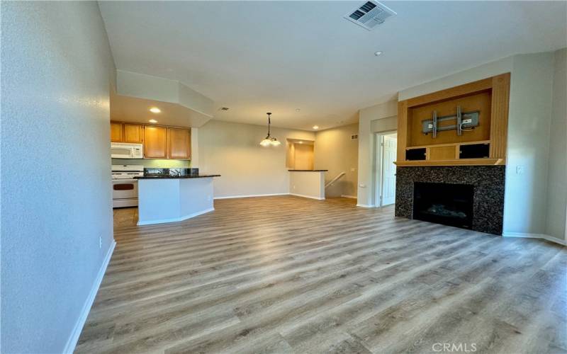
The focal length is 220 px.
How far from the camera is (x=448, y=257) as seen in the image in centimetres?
276

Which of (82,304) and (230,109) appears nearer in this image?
(82,304)

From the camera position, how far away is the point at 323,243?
3215mm

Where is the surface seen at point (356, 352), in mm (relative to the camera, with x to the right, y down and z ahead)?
(429, 1025, 1310)

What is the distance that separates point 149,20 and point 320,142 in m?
8.05

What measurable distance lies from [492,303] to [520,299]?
0.29 meters

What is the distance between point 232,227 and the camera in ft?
13.5

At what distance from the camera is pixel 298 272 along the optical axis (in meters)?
2.30

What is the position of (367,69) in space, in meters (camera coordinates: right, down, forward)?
(1.47, -1.89, 3.92)

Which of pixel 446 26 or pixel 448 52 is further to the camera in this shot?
pixel 448 52

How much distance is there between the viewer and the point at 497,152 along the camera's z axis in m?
3.65

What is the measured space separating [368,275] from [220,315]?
1444 millimetres

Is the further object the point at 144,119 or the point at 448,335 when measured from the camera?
the point at 144,119

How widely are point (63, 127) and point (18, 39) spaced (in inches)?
22.9

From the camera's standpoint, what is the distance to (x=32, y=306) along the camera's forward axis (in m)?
0.90

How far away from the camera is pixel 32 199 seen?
0.94 meters

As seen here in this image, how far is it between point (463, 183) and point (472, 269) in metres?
2.29

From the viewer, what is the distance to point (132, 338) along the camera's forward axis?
4.59ft

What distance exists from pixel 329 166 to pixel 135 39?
7.76 m

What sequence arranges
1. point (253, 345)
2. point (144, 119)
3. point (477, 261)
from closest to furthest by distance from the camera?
1. point (253, 345)
2. point (477, 261)
3. point (144, 119)

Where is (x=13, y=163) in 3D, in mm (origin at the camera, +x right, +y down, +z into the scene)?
(-976, -47, 810)

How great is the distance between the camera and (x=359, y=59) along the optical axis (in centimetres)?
360

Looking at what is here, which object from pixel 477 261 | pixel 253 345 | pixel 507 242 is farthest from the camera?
pixel 507 242
